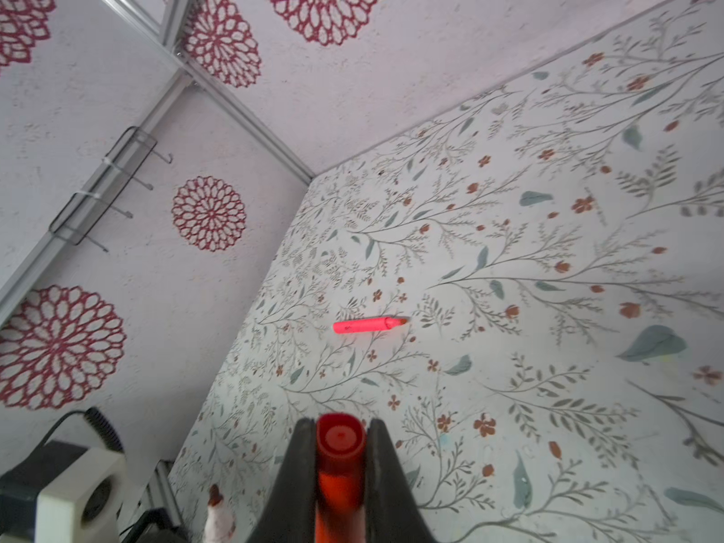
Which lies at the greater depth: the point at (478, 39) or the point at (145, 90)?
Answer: The point at (145, 90).
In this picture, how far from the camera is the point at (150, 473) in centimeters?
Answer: I'd say 61.6 cm.
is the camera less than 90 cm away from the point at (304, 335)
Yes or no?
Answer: yes
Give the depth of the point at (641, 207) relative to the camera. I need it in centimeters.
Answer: Close to 25.4 cm.
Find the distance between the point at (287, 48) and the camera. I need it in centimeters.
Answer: Its depth is about 56.4 cm.
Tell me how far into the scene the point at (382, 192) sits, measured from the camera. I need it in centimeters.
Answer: It's about 53.1 cm away.
